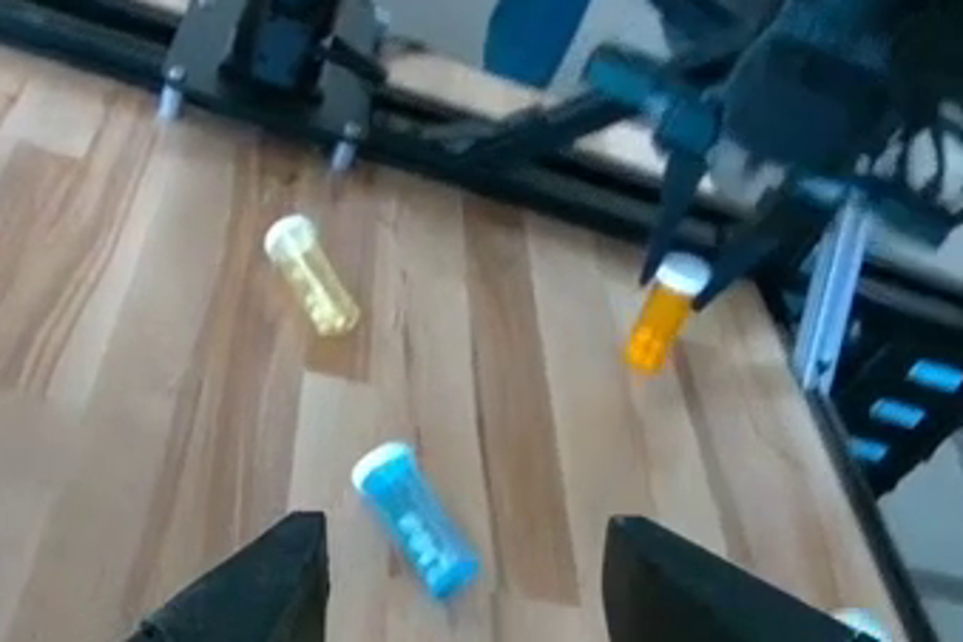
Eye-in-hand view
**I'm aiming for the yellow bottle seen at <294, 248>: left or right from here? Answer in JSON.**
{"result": "left"}

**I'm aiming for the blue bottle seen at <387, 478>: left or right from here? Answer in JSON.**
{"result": "left"}

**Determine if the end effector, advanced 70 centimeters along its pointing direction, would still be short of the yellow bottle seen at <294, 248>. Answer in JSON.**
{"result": false}

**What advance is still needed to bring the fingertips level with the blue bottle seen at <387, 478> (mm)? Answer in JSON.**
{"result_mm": 254}

